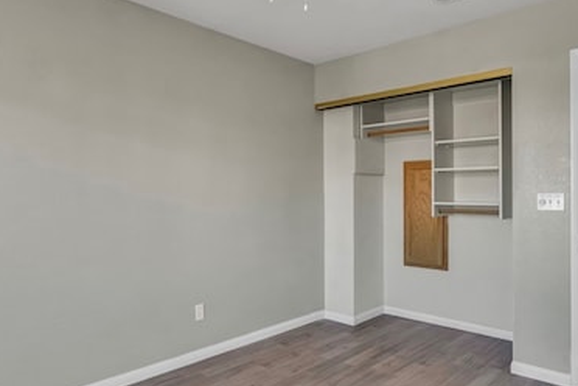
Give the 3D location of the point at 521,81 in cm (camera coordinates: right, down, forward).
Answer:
(167, -80, 303)

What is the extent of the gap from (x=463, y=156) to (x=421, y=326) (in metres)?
1.69

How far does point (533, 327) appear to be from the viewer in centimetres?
295

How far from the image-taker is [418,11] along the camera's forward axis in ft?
10.3

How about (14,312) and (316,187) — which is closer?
(14,312)

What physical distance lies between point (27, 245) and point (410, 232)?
10.8ft

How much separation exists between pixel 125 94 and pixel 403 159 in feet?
8.92

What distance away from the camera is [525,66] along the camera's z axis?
3010mm

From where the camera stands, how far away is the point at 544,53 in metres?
2.92

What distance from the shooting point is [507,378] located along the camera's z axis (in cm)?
295

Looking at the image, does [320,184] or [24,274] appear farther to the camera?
[320,184]

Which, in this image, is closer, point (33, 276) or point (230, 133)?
point (33, 276)

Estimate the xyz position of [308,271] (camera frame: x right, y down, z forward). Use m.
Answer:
(0.21, 0.79, 4.35)

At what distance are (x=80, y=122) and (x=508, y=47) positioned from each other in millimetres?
3000

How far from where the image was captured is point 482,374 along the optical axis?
304cm

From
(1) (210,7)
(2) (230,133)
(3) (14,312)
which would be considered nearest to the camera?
(3) (14,312)

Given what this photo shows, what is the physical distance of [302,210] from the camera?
431cm

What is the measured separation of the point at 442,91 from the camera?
3.65 metres

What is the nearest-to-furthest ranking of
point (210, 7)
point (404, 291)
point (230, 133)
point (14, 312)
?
point (14, 312), point (210, 7), point (230, 133), point (404, 291)

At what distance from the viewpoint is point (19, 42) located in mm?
2621

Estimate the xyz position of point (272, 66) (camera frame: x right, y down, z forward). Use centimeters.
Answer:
(-14, -117, 405)

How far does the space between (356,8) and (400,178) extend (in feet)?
6.29

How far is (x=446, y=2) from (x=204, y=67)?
1871mm
